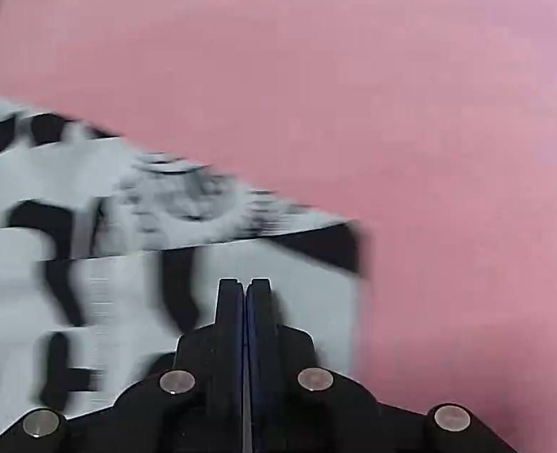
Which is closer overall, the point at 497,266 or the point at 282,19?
the point at 497,266

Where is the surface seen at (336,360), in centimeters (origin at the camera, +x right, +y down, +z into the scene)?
(1.8, 4.0, 12.5)

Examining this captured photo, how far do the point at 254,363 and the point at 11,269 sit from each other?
0.120m

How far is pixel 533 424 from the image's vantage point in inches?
4.28

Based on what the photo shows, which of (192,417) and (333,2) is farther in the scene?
(333,2)

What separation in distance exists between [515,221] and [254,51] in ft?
0.414

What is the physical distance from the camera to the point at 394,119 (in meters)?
0.154

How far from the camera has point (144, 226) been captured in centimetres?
15.0

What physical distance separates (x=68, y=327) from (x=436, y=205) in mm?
134

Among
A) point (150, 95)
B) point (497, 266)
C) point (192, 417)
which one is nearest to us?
point (192, 417)

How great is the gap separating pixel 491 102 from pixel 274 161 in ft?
0.292

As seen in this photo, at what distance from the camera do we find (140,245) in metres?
0.147

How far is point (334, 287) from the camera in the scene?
0.134 metres

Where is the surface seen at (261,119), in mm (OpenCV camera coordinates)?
(-6, -41, 164)

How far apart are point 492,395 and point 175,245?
0.116m

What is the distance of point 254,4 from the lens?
0.189 metres

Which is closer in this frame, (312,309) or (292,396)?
(292,396)

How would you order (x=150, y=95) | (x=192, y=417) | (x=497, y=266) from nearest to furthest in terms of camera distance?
(x=192, y=417) → (x=497, y=266) → (x=150, y=95)

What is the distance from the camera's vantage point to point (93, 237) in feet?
0.495

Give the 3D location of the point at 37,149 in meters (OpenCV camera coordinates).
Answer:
(-0.109, -0.034, 0.174)

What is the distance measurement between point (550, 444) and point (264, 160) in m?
0.143

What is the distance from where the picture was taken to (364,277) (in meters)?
0.135

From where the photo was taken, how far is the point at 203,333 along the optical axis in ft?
0.318
